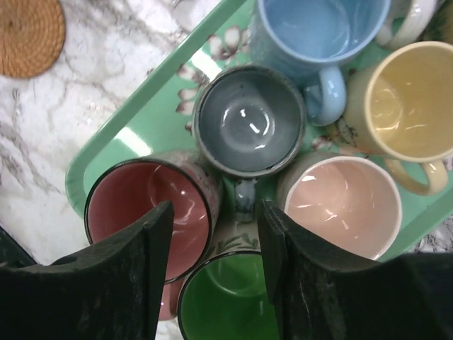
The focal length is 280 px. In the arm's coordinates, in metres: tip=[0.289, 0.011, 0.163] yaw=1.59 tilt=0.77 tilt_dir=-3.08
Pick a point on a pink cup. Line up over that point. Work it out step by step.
Pink cup: at (192, 178)
Going straight down, the gripper lands at: (222, 177)
Error right in the image ≈ -0.016 m
Error up in the image ≈ 0.010 m
Image right, in the arm's axes = (cos(yaw), sin(yaw)) = (cos(1.59), sin(1.59)) = (-0.019, 1.000)
Image up, in the arm's axes = (-sin(yaw), cos(yaw)) = (-1.000, -0.019)
Move = error right × image right + error up × image up = -0.016 × (-0.019, 1.000) + 0.010 × (-1.000, -0.019) = (-0.010, -0.016) m
New position = tip + move = (0.289, 0.011) + (-0.010, -0.016) = (0.279, -0.005) m
Distance to move = √((-0.010)² + (-0.016)²) = 0.019 m
Lined up before the move (within 0.02 m)? 0.019 < 0.02, so yes
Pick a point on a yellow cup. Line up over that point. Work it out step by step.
Yellow cup: at (397, 117)
Going straight down, the gripper lands at: (222, 177)
Error right in the image ≈ 0.172 m
Error up in the image ≈ 0.057 m
Image right, in the arm's axes = (cos(yaw), sin(yaw)) = (cos(1.59), sin(1.59)) = (-0.019, 1.000)
Image up, in the arm's axes = (-sin(yaw), cos(yaw)) = (-1.000, -0.019)
Move = error right × image right + error up × image up = 0.172 × (-0.019, 1.000) + 0.057 × (-1.000, -0.019) = (-0.060, 0.171) m
New position = tip + move = (0.289, 0.011) + (-0.060, 0.171) = (0.229, 0.182) m
Distance to move = √((-0.060)² + 0.171²) = 0.181 m
Lined up before the move (within 0.02 m)? 0.181 ≥ 0.02, so no
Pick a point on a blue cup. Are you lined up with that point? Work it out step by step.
Blue cup: at (301, 38)
Going straight down, the gripper lands at: (222, 177)
Error right in the image ≈ 0.076 m
Error up in the image ≈ 0.134 m
Image right, in the arm's axes = (cos(yaw), sin(yaw)) = (cos(1.59), sin(1.59)) = (-0.019, 1.000)
Image up, in the arm's axes = (-sin(yaw), cos(yaw)) = (-1.000, -0.019)
Move = error right × image right + error up × image up = 0.076 × (-0.019, 1.000) + 0.134 × (-1.000, -0.019) = (-0.135, 0.073) m
New position = tip + move = (0.289, 0.011) + (-0.135, 0.073) = (0.154, 0.084) m
Distance to move = √((-0.135)² + 0.073²) = 0.153 m
Lined up (within 0.02 m)? 0.153 ≥ 0.02, so no
